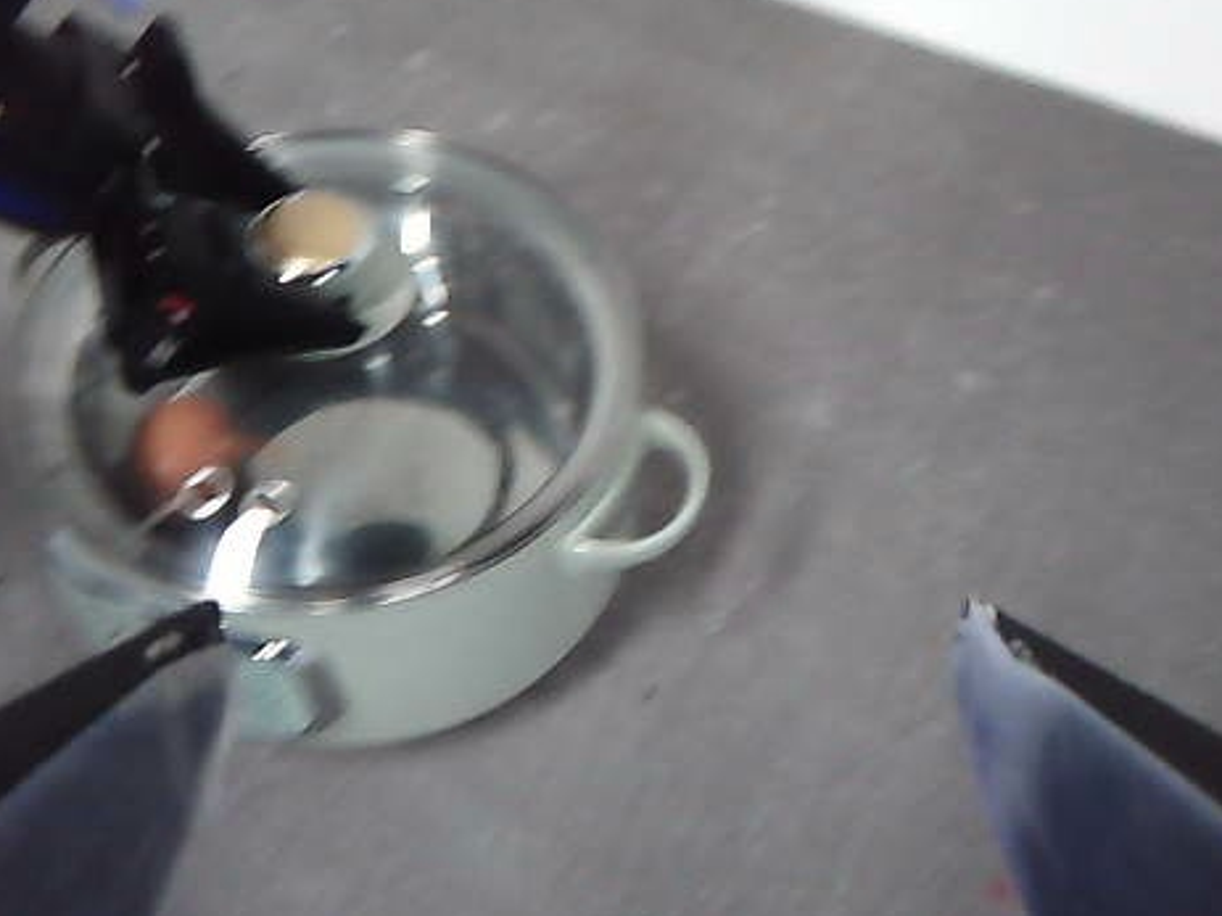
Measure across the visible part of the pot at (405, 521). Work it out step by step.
Real size ~ 24.7 cm
Edge pixels: (64, 599), (626, 284)
Size in the image = sqrt((626 - 64)**2 + (599 - 284)**2) = 644 px
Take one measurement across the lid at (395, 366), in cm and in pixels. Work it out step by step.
Real size ~ 23.4 cm
Edge pixels: (25, 366), (637, 366)
Size in the image = 637 - 25 = 612 px
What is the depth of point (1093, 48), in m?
0.771
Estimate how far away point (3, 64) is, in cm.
35.3
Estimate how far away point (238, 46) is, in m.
0.785
